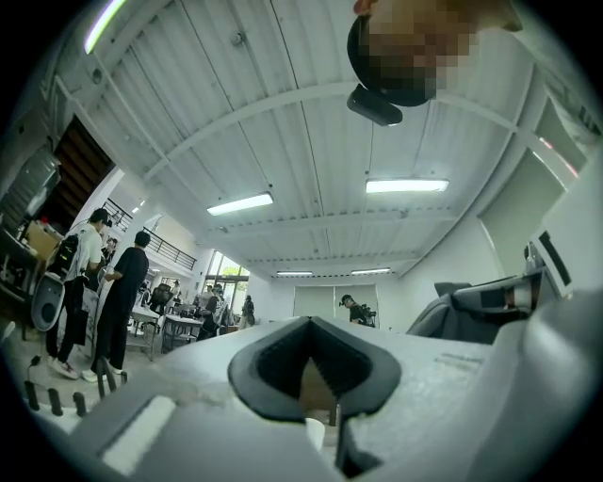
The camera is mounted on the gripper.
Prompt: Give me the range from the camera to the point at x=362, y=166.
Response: 163.2 cm

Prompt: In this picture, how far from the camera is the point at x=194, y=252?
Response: 622.2 cm

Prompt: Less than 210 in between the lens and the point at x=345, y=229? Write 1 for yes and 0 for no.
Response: 1

